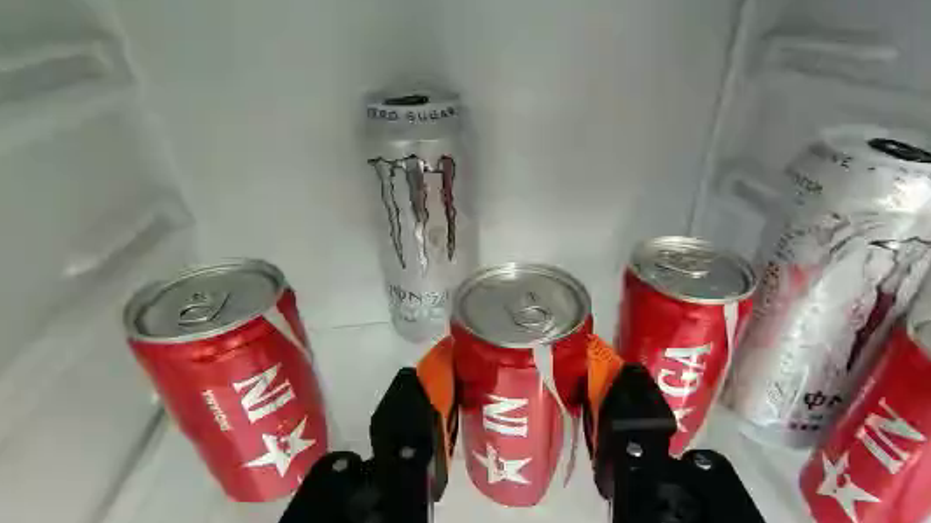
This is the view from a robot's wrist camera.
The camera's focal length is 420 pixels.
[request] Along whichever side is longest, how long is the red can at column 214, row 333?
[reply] Maybe 10.6cm.
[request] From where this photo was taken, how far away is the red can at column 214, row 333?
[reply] Maybe 14.8cm.
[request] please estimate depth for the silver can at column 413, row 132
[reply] Roughly 21.5cm from the viewpoint.
